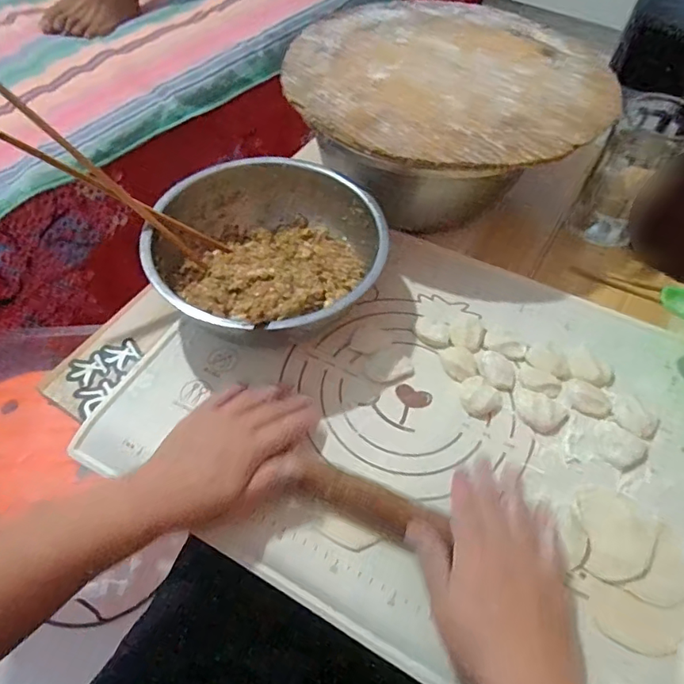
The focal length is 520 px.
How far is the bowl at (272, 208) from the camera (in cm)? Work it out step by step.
Opposite edges: (138, 251), (389, 251)
Actual span ≈ 25.7 cm
Span in pixels = 389 − 138 = 251 px
Distance = focal length × actual span ÷ span in pixels = 520 × 25.7 ÷ 251 = 53.2 cm
